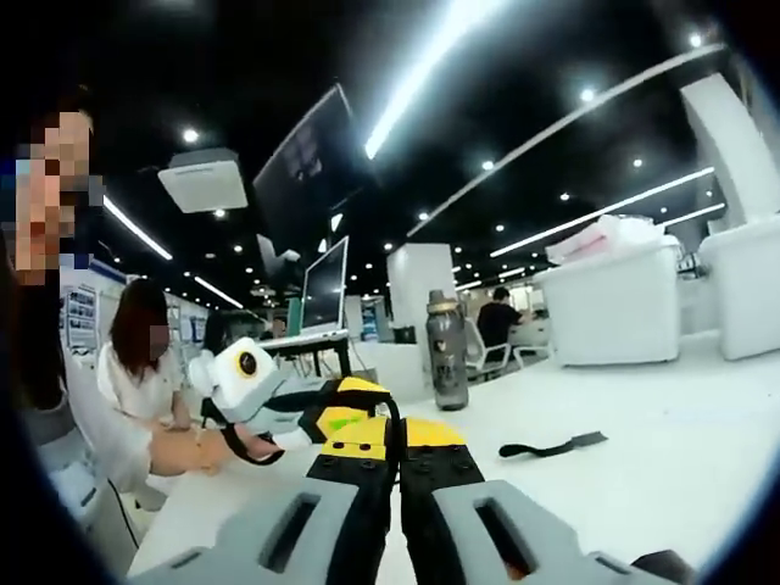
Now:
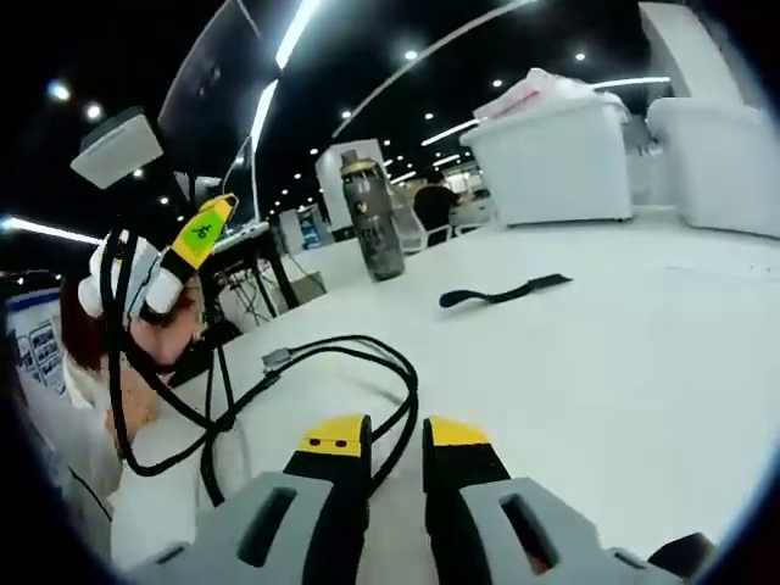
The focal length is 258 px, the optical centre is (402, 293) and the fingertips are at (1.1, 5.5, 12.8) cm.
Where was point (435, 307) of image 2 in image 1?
[495, 455]
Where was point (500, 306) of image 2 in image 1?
[546, 458]
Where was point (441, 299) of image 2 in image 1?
[501, 449]
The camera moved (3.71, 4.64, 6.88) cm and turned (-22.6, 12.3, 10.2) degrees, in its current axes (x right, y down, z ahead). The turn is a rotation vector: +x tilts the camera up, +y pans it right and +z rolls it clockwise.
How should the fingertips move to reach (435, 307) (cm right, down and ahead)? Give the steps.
Match in image 1: (495, 455)
Lens distortion: too large to triangulate
Estimated depth ~ 27.2 cm
Right of the camera = (x - centre x) * depth / focal length = (435 - 402) * 27.2 / 258 = 3.5 cm
Down from the camera = (y - centre y) * depth / focal length = (307 - 293) * 27.2 / 258 = 1.5 cm
From the fingertips = (right, down, depth) - fingertips = (3.5, 1.5, 27.2) - (1.1, 5.5, 12.8) = (2.4, -4.0, 14.4) cm
Is that point where the fingertips would close? no
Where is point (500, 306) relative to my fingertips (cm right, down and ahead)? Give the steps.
Match in image 1: (546, 458)
Lens distortion: too large to triangulate
Estimated depth ~ 22.9 cm
Right of the camera ~ 9.1 cm
Down from the camera ~ 1.3 cm
From the fingertips = (right, down, depth) - fingertips = (9.1, 1.3, 22.9) - (1.1, 5.5, 12.8) = (8.0, -4.2, 10.1) cm
Is that point where the fingertips would close? no
